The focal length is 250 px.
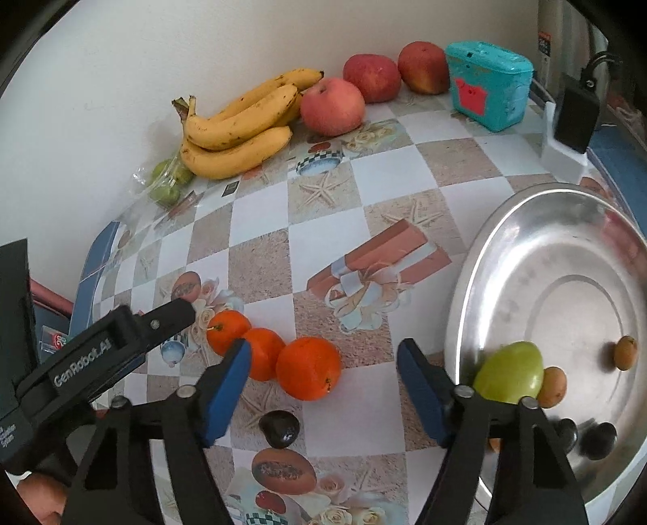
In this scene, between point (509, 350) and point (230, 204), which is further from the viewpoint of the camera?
point (230, 204)

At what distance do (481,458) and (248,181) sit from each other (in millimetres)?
305

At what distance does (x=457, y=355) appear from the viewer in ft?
0.35

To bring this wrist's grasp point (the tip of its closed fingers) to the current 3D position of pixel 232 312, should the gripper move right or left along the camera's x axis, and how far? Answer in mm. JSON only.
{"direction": "left", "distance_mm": 69}

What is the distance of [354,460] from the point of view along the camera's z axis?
12.7 cm

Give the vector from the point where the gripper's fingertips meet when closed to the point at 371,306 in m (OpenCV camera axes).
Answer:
(0.032, -0.017, 0.035)

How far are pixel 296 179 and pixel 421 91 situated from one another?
0.21 metres

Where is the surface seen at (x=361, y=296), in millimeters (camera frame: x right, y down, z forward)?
(27, 13, 169)

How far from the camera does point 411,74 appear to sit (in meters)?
0.21

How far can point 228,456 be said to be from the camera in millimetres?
153

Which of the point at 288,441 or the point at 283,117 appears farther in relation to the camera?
the point at 283,117

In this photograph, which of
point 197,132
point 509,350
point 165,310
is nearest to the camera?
point 509,350

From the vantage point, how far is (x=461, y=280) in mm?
119

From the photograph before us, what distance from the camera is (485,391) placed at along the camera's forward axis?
0.10 metres

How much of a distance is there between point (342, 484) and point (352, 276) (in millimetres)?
149

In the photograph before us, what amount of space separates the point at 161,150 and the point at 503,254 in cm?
53.2

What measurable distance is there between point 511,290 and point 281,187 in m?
0.22

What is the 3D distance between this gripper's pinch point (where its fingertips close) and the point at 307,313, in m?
0.05

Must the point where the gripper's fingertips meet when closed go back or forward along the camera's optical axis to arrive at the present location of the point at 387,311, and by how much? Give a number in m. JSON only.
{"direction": "forward", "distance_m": 0.030}

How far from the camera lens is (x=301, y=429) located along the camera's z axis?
0.15 metres

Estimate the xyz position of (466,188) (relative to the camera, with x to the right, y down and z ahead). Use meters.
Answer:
(0.117, -0.073, 0.169)

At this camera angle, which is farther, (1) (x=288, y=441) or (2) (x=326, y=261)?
(2) (x=326, y=261)

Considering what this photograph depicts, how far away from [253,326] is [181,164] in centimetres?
27.5

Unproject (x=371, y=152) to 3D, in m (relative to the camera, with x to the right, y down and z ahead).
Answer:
(0.048, -0.123, 0.217)

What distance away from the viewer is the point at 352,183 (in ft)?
0.69

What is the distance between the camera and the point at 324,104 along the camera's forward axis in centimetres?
20.7

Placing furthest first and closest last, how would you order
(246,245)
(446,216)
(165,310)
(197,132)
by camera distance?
(197,132), (246,245), (446,216), (165,310)
